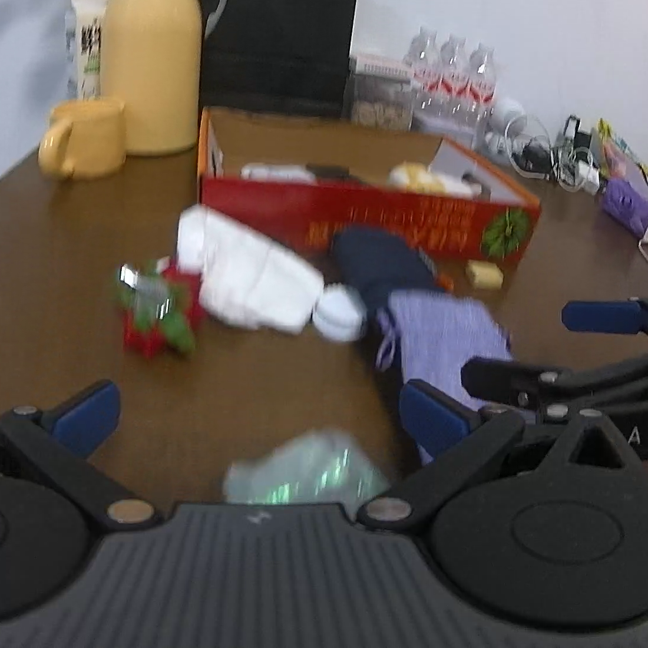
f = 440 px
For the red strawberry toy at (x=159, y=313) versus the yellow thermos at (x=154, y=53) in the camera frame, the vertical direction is down.
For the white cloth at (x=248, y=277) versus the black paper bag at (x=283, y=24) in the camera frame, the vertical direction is down.
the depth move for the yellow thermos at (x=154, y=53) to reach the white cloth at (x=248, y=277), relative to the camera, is closer
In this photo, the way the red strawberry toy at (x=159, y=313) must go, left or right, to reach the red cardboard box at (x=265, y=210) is right.
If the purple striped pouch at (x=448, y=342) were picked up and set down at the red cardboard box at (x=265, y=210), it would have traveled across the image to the left.
